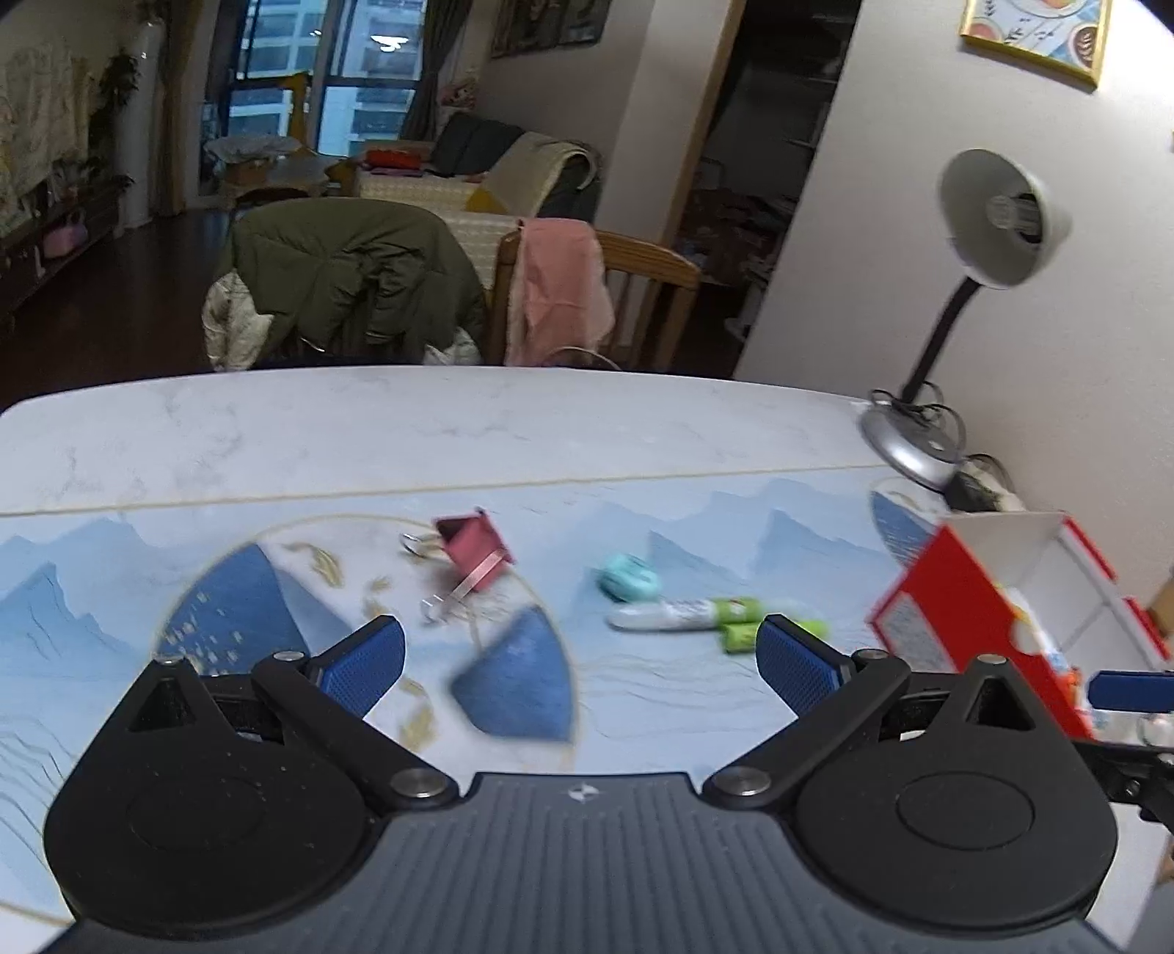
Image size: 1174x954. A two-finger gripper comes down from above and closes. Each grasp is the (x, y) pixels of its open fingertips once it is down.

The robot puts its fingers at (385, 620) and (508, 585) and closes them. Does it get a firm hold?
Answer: No

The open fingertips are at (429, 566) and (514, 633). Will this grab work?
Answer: No

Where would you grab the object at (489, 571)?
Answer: [[415, 570], [528, 542]]

